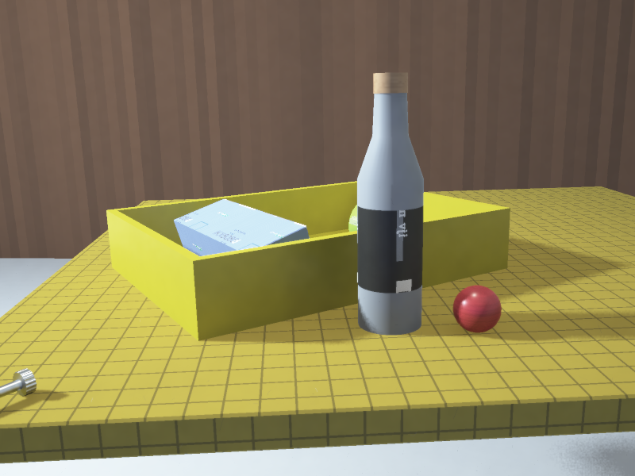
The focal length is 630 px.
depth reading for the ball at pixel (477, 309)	55.5 centimeters.
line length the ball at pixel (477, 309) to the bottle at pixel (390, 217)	11.1 centimeters.
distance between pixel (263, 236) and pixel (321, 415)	24.9 centimeters.
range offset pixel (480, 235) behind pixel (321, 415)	29.5 centimeters.
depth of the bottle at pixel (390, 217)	55.1 centimeters.
